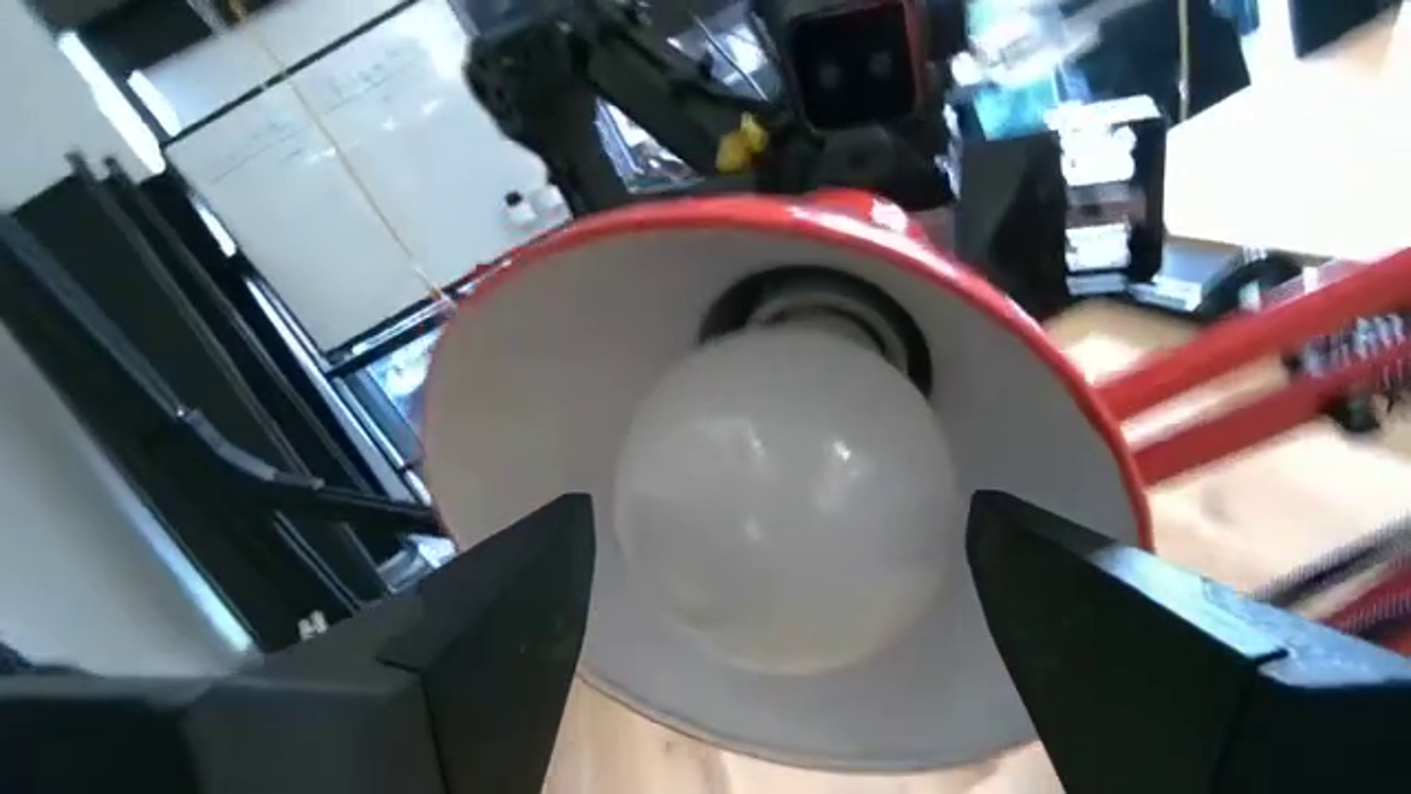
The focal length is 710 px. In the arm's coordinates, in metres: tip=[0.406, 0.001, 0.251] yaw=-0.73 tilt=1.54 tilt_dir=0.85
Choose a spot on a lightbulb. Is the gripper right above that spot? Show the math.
Lightbulb: pixel (777, 512)
Going straight down, the gripper lands at: (783, 519)
Offset right in the picture ≈ 0.000 m
Offset up in the picture ≈ -0.003 m
Picture right, in the arm's axes = (cos(yaw), sin(yaw)) = (cos(-0.73), sin(-0.73)) = (0.745, -0.667)
Picture up, in the arm's axes = (-sin(yaw), cos(yaw)) = (0.667, 0.745)
Move = offset right × picture right + offset up × picture up = 0.000 × (0.745, -0.667) + (-0.003) × (0.667, 0.745) = (-0.002, -0.002) m
Goal = tip + move = (0.406, 0.001) + (-0.002, -0.002) = (0.404, -0.001) m
Length of the move = √((-0.002)² + (-0.002)²) = 0.003 m
Lined up (within 0.02 m)? 0.003 < 0.02, so yes
